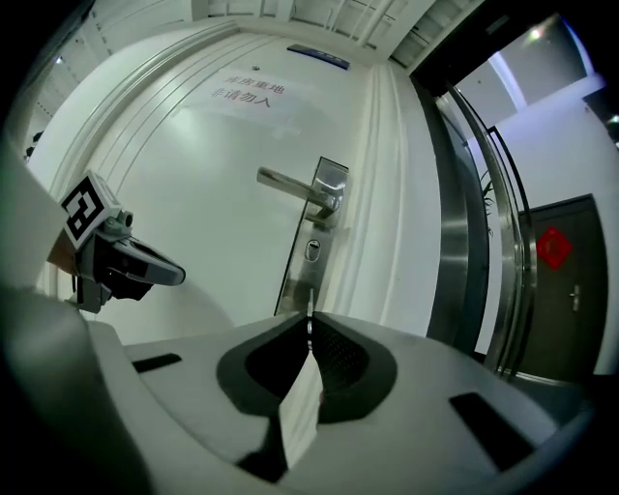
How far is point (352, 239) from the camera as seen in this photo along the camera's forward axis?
260 millimetres

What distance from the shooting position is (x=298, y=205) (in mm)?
276

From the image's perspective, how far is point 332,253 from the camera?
269 millimetres

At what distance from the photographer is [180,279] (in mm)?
205

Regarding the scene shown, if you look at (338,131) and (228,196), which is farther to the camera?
(338,131)

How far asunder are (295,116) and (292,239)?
31.2cm

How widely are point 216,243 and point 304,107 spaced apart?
39.9cm

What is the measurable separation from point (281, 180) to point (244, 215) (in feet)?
0.339

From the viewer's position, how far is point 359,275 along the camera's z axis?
0.808 feet

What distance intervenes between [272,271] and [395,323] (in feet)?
0.874

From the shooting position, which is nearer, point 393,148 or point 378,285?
point 378,285

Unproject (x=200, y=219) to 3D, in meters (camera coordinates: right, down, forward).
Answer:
(-0.199, -0.042, 0.227)

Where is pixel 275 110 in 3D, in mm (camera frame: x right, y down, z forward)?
(-89, -331, 286)

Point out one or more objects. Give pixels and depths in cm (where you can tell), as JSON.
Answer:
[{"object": "lever", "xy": [296, 183], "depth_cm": 20.1}, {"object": "plate", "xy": [311, 252], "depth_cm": 26.0}, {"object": "key", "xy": [309, 312]}]

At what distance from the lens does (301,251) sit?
0.842 feet

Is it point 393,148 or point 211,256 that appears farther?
point 393,148

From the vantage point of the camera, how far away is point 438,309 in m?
0.284

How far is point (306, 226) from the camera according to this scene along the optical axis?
0.862 feet
